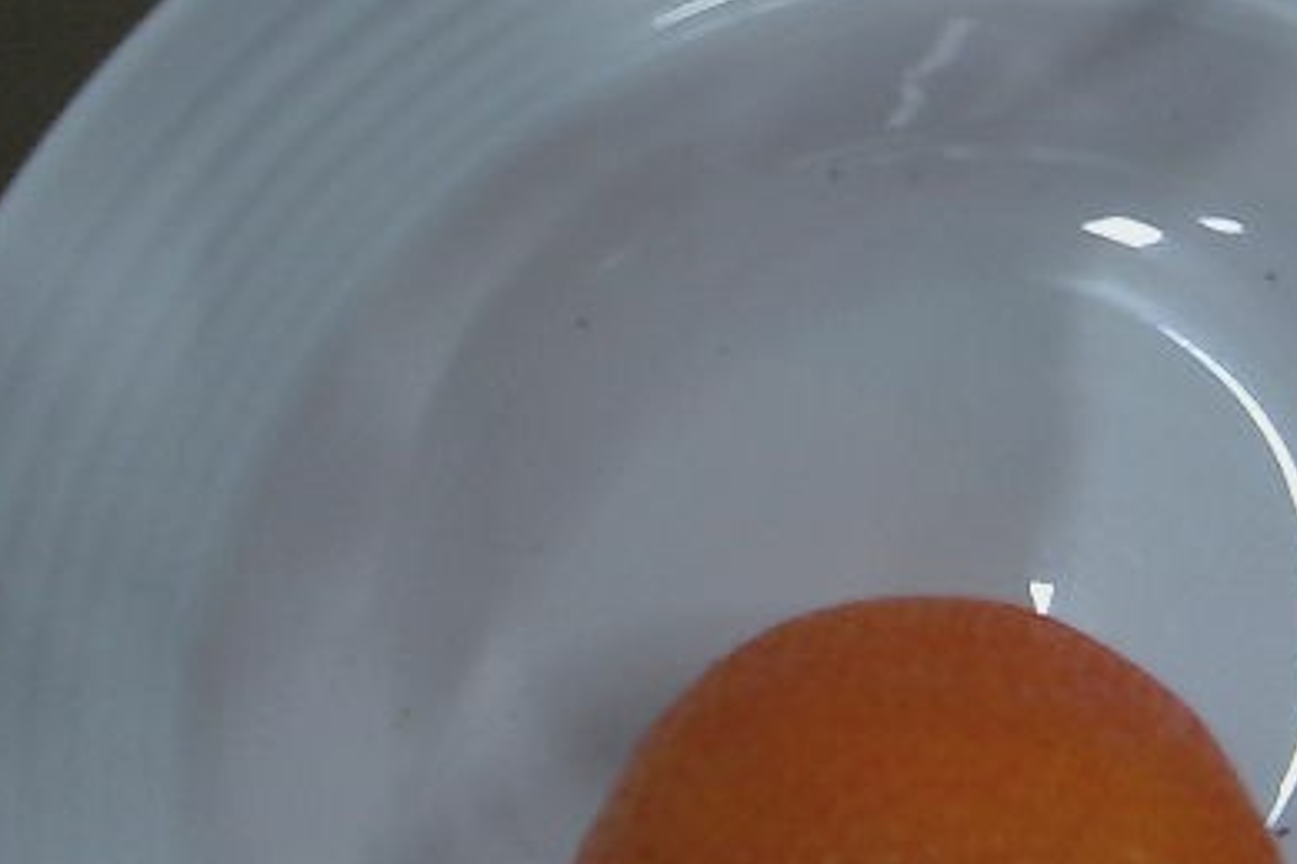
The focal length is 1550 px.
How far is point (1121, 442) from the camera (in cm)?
17.4
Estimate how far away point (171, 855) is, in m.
0.150
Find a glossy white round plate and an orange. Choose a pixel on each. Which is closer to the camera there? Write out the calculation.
Glossy white round plate: at (1118, 145), depth ≈ 16.2 cm
Orange: at (918, 812), depth ≈ 12.1 cm
Compare the depths: 12.1 < 16.2
Closer to the camera: orange
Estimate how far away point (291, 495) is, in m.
0.150
